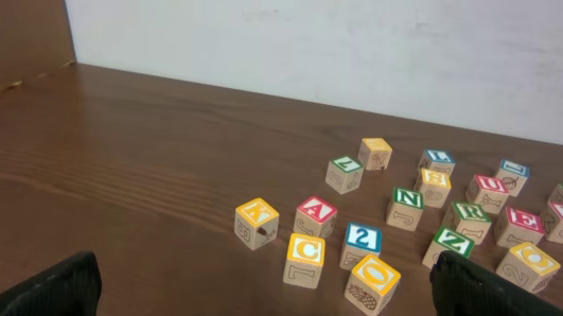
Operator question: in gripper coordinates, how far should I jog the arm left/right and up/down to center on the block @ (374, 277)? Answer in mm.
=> 86 millimetres right, 133 millimetres down.
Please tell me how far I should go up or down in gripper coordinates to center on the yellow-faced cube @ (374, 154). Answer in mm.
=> 123 millimetres down.
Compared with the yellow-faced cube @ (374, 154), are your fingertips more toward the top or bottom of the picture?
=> Bottom.
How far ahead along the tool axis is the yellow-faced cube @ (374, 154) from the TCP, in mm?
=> 316 millimetres.
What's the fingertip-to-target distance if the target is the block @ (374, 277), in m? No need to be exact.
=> 0.20 metres.
